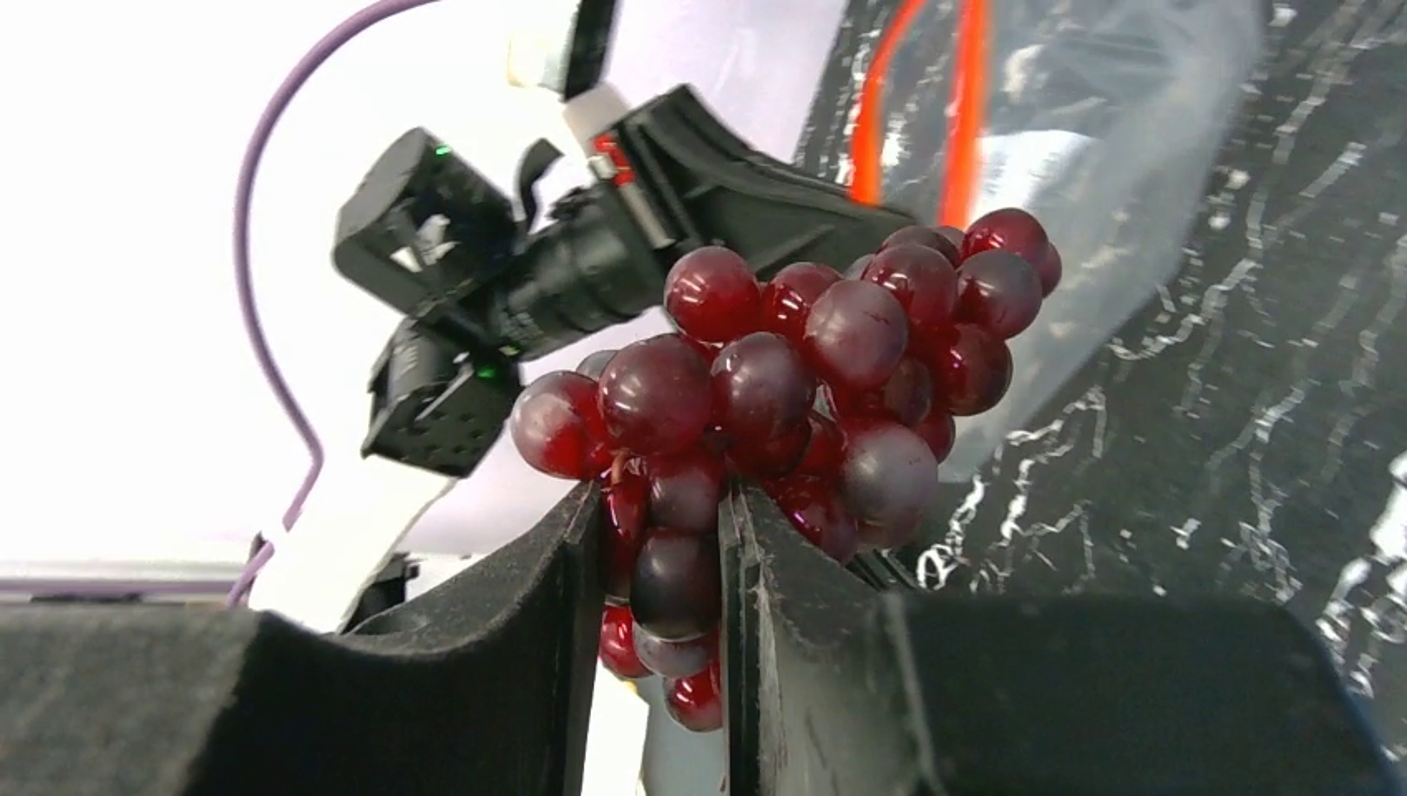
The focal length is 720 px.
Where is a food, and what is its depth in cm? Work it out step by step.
Pixel: (818, 372)
Edges: (666, 285), (912, 538)
Size in pixels = sqrt((912 - 666)**2 + (538 - 285)**2) = 353 px
Physical size ~ 7.2 cm
Depth = focal length * physical size / size in pixels = 720 * 7.2 / 353 = 14.7 cm
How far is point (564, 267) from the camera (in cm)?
31.8
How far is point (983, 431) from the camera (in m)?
0.485
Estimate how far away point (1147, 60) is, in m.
0.418
